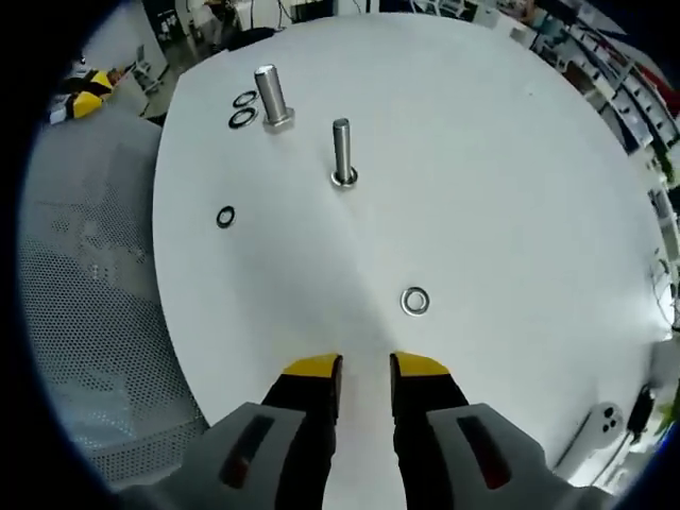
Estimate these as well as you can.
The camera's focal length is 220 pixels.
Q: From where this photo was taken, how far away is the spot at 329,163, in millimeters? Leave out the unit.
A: 173
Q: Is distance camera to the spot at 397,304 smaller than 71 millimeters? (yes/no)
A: No.
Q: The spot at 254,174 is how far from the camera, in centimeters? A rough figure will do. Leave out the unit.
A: 17
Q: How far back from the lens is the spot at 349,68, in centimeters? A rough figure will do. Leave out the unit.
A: 22
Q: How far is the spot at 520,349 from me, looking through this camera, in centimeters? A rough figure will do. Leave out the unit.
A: 13
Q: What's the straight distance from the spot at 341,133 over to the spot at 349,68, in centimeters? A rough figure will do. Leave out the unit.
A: 21
